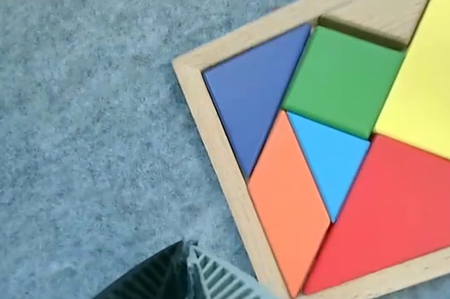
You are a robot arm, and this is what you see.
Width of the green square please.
roughly 0.034 meters

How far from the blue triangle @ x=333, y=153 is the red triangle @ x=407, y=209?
roughly 0.034 meters

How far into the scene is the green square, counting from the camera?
roughly 0.143 meters

